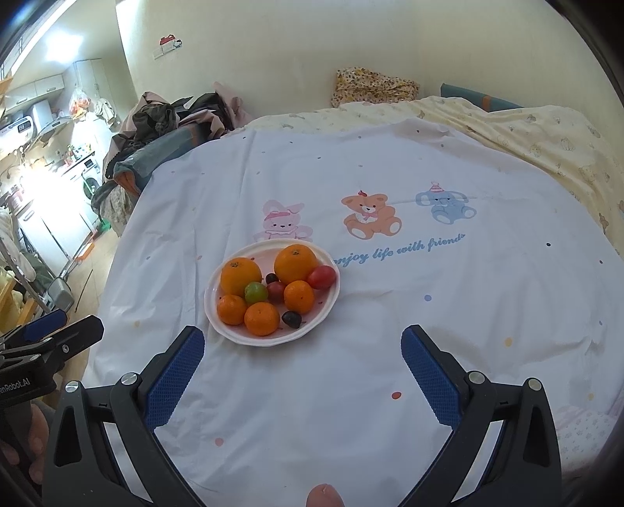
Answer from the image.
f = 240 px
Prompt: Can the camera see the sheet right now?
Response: Yes

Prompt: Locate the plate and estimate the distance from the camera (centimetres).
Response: (330, 304), 29.5cm

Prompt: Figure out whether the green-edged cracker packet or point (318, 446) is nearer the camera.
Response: This image doesn't seem to have a green-edged cracker packet in it.

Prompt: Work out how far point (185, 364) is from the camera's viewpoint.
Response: 8.9cm

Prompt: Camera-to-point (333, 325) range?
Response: 29.0cm

